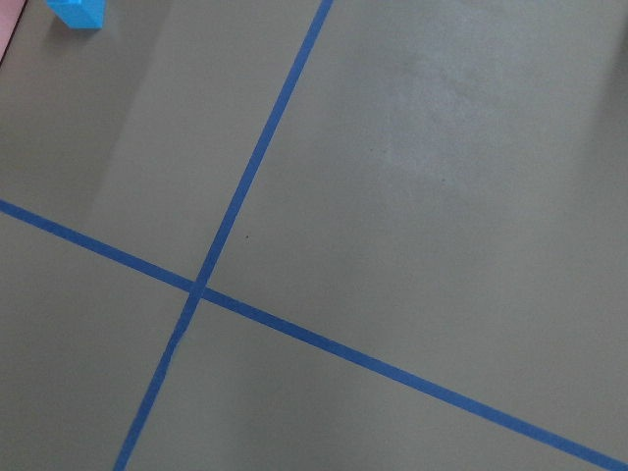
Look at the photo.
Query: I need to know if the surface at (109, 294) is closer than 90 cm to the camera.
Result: yep
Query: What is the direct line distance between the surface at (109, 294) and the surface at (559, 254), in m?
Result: about 0.377 m
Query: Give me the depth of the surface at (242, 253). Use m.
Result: about 0.383 m
